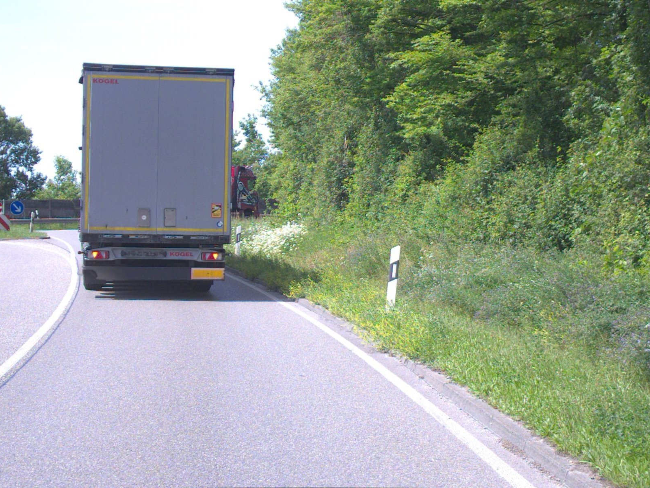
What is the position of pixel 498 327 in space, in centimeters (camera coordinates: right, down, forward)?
(226, 108, 1812)

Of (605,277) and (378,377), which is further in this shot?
(605,277)

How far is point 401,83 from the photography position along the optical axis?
3685 cm

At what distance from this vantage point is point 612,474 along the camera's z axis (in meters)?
7.64

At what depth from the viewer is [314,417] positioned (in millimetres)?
10553

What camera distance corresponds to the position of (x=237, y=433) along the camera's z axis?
9.74m

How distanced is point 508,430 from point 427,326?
6.73 meters

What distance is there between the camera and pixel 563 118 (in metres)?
26.5

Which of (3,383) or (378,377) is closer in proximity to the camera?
(3,383)

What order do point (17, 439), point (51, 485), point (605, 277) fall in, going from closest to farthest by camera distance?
1. point (51, 485)
2. point (17, 439)
3. point (605, 277)

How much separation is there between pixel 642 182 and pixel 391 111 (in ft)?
70.5

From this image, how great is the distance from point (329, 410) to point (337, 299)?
1012cm

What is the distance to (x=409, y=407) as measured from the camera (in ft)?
37.0

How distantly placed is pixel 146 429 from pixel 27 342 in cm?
663

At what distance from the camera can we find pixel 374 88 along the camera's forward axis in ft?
129

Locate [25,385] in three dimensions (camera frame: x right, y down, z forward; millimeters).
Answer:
(-2626, 1235, 12173)

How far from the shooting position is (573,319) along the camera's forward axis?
15.3 metres

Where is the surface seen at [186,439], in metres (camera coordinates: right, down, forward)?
(-0.93, 1.31, 9.37)

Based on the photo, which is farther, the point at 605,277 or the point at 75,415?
the point at 605,277

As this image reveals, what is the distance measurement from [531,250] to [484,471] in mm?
13028

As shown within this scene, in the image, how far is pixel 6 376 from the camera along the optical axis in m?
12.8

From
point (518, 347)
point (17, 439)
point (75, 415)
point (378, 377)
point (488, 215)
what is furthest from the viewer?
point (488, 215)

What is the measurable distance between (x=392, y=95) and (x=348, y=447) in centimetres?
2859
